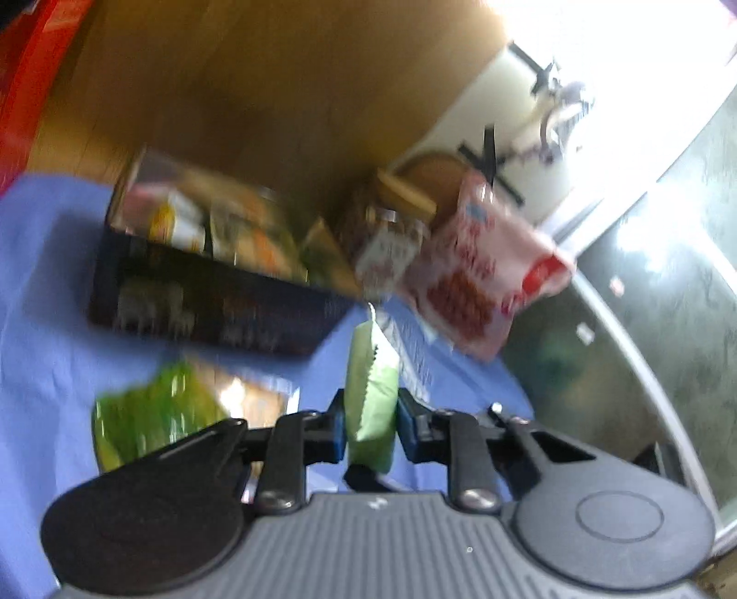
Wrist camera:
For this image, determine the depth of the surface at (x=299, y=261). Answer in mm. 338 millimeters
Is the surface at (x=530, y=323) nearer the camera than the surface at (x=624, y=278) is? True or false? False
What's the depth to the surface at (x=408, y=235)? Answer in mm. 401 millimeters
